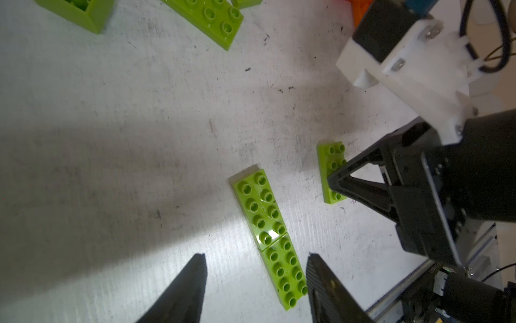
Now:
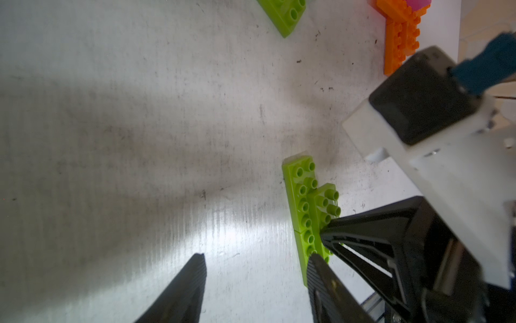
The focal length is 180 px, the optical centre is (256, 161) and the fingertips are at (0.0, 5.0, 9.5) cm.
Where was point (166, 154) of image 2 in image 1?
[114, 182]
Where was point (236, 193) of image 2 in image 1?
[193, 208]
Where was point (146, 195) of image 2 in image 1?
[99, 223]
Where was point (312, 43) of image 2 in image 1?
[261, 48]
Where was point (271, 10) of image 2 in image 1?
[205, 29]
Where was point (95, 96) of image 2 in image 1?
[40, 143]
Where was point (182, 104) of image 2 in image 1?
[125, 134]
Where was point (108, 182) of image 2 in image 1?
[62, 216]
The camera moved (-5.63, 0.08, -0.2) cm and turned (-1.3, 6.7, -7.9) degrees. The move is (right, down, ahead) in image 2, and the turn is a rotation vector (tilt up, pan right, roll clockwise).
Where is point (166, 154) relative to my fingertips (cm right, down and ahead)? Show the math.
Match in image 1: (114, 182)
Lens distortion: small
Without the rotation = (114, 182) rotated by (1.3, -6.7, 7.9) degrees = (75, 157)
Parallax in x = 75 − 166 = -91 px
Pixels from centre = 75 − 256 = -181 px
Depth = (focal length × move right − pixels from centre × move ahead) ÷ parallax = (180 × (-5.63) − (-181) × (-0.2)) ÷ (-91) = (-1013.4 − 36.2) ÷ (-91) = -1049.6 ÷ (-91) = 11.5 cm
Right of the camera = (x − centre x) × depth ÷ focal length = (166 − 256) × 11.5 ÷ 180 = -5.8 cm
Down from the camera = (y − centre y) × depth ÷ focal length = (154 − 161) × 11.5 ÷ 180 = -0.4 cm
From the fingertips = (right, down, depth) − fingertips = (-5.8, -0.4, 11.5) − (0.0, 5.0, 9.5) = (-5.8, -5.4, 2.0) cm
If I closed now, would that point be between the fingertips? no
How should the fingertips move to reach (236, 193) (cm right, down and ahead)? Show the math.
Match in image 1: (193, 208)
Lens distortion: small
Without the rotation = (193, 208) rotated by (1.3, -6.7, 7.9) degrees = (163, 195)
Parallax in x = 163 − 236 = -73 px
Pixels from centre = 163 − 256 = -93 px
Depth = (focal length × move right − pixels from centre × move ahead) ÷ parallax = (180 × (-5.63) − (-93) × (-0.2)) ÷ (-73) = (-1013.4 − 18.6) ÷ (-73) = -1032 ÷ (-73) = 14.1 cm
Right of the camera = (x − centre x) × depth ÷ focal length = (236 − 256) × 14.1 ÷ 180 = -1.6 cm
Down from the camera = (y − centre y) × depth ÷ focal length = (193 − 161) × 14.1 ÷ 180 = 2.5 cm
From the fingertips = (right, down, depth) − fingertips = (-1.6, 2.5, 14.1) − (0.0, 5.0, 9.5) = (-1.6, -2.5, 4.6) cm
If I closed now, would that point be between the fingertips? no
